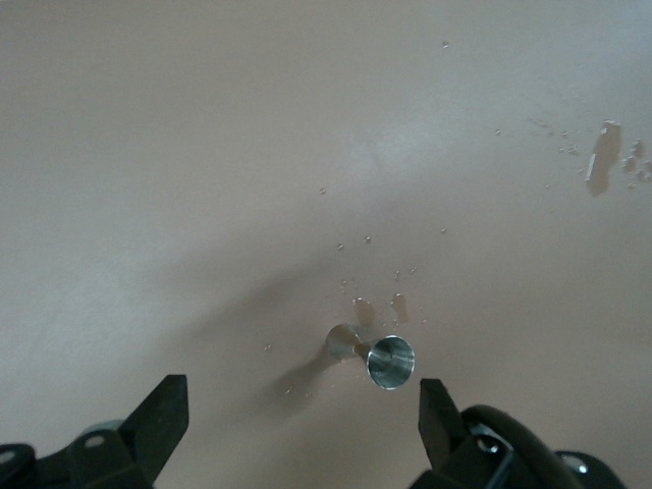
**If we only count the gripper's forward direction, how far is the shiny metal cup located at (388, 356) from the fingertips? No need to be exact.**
about 8 inches

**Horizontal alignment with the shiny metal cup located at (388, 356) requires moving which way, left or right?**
right

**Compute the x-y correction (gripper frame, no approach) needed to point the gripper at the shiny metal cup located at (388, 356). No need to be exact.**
3 inches right, 2 inches down

